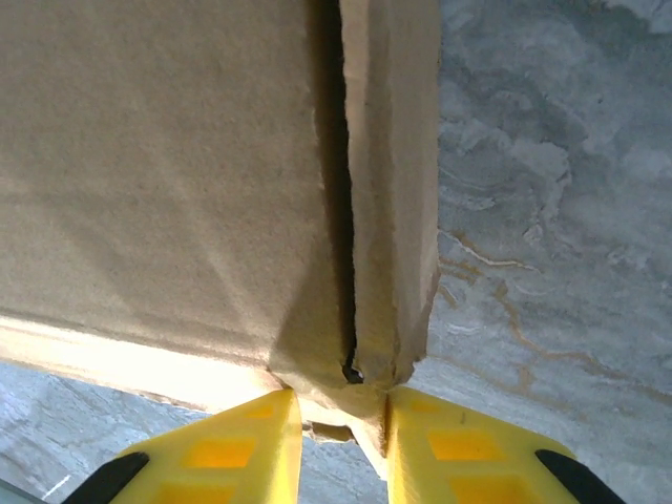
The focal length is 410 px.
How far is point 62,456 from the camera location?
0.245 metres

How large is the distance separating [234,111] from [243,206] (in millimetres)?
16

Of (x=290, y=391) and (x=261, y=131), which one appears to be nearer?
(x=261, y=131)

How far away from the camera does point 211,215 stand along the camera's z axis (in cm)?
7.6

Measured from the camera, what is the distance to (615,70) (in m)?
0.079

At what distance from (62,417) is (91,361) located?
0.135 meters

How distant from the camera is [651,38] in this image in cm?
7.5

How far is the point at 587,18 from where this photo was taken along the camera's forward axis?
0.078m

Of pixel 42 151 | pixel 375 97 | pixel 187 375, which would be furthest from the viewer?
pixel 187 375

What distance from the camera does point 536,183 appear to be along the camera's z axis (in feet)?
0.301

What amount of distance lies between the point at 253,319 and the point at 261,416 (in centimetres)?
1.9

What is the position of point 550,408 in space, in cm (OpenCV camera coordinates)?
(5.8, 4.3, 11.1)

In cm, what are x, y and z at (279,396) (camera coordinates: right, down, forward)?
(-1.2, 3.0, 8.5)

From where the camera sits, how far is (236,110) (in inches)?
2.60

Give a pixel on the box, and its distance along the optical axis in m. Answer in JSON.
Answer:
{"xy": [158, 158], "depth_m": 0.074}

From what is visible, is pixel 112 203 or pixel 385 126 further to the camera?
pixel 112 203

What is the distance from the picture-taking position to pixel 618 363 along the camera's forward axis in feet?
0.326
